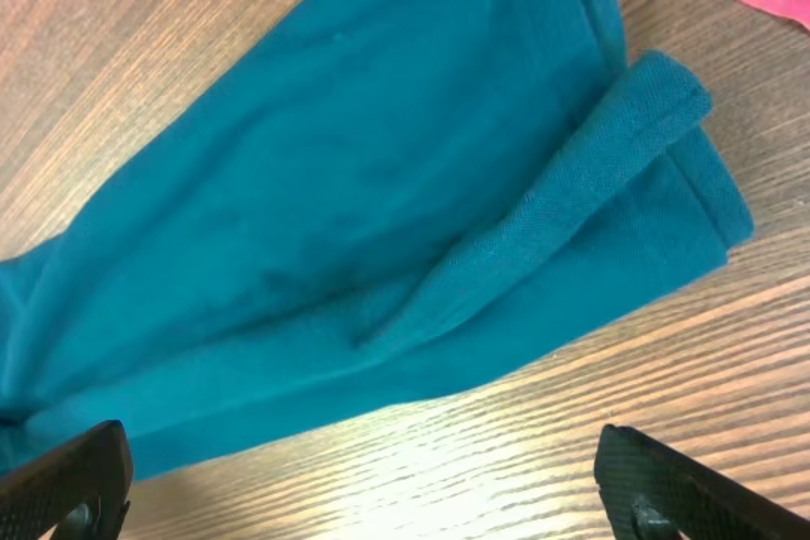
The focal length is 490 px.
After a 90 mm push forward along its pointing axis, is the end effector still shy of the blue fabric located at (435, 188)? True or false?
True.
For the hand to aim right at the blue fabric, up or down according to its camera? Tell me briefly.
Up, in the image.
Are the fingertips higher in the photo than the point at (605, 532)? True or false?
True.
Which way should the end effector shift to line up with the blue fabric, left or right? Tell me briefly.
My answer: right.
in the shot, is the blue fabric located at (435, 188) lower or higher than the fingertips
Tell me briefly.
The blue fabric located at (435, 188) is higher in the shot.
